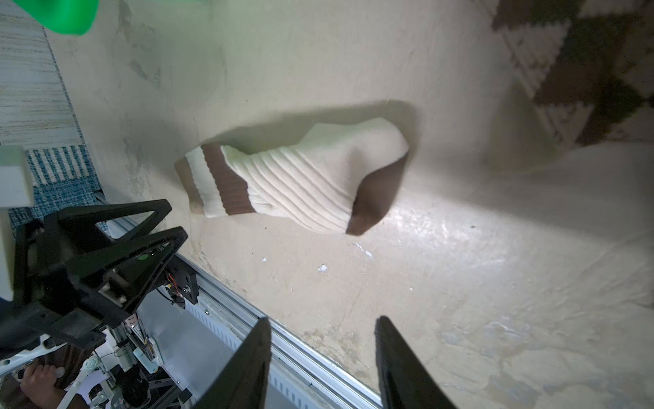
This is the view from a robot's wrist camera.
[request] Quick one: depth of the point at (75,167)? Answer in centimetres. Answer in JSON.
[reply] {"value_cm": 53.0}
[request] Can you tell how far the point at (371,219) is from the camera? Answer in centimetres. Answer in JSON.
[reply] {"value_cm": 16.4}
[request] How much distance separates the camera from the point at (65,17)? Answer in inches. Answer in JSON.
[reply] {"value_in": 4.5}
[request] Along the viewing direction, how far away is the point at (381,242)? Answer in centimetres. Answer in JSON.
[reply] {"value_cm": 16.8}
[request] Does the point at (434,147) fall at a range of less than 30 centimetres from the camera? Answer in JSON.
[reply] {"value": true}
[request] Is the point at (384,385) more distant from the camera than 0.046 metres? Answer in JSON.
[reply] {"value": true}
